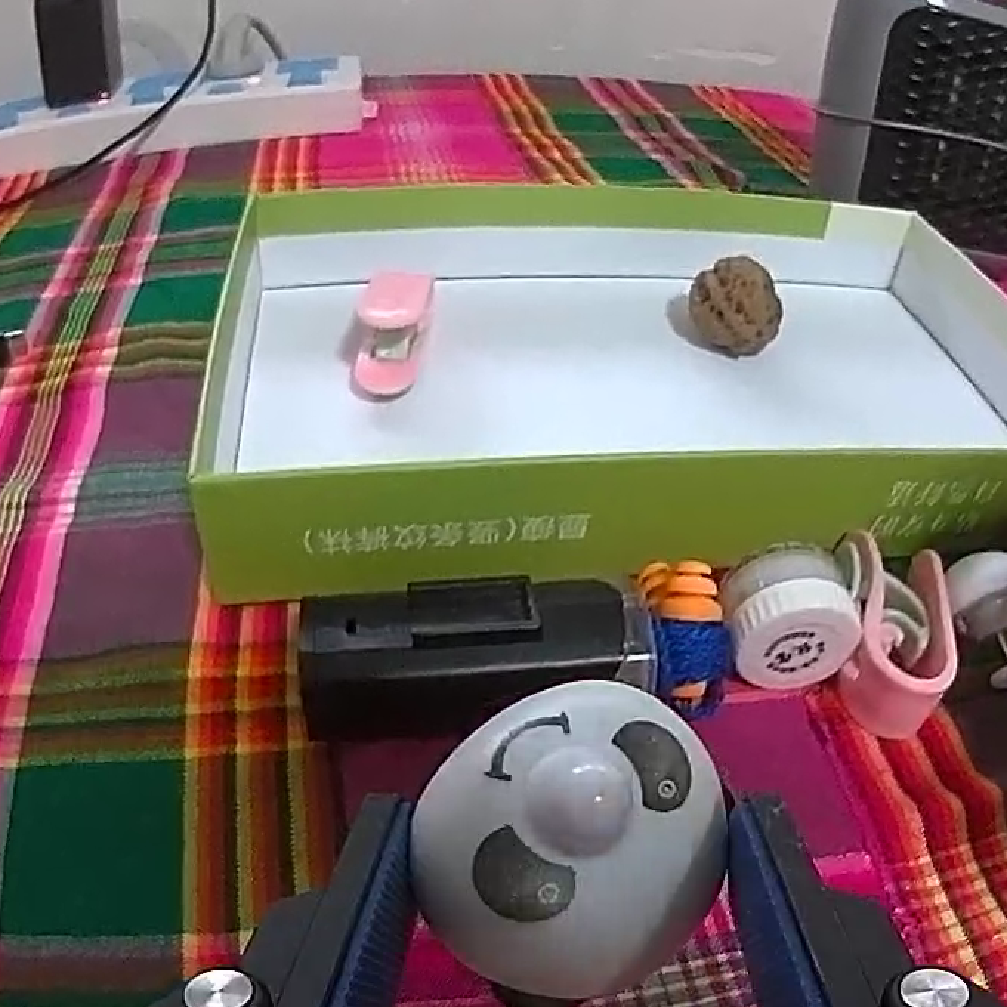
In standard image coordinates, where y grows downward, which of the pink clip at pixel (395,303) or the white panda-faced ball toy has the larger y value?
the white panda-faced ball toy
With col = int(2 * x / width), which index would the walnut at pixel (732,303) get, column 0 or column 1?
column 1
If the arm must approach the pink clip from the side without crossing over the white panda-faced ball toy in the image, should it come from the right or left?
left
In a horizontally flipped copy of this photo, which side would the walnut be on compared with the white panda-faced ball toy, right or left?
left
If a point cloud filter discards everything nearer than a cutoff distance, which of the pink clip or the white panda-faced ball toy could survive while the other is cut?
the pink clip
